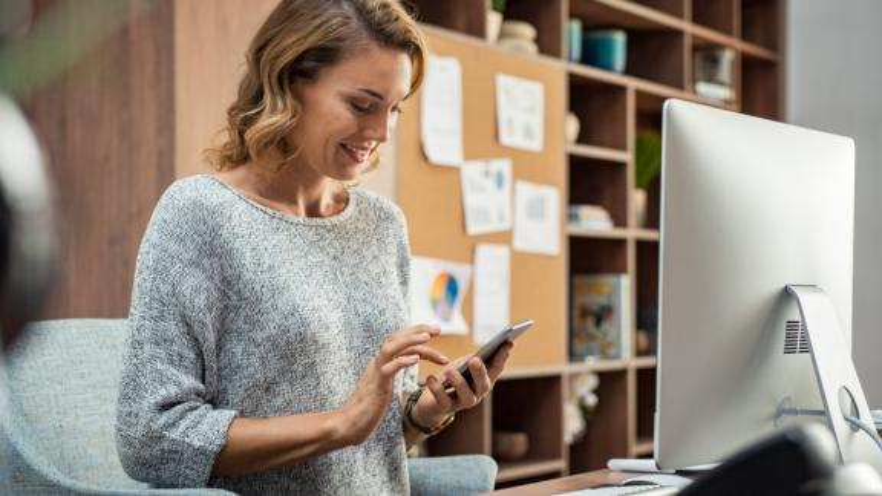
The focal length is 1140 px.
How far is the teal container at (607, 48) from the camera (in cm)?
406.6
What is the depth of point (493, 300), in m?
3.336
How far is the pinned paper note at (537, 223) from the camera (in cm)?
353.3
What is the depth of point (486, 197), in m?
3.330
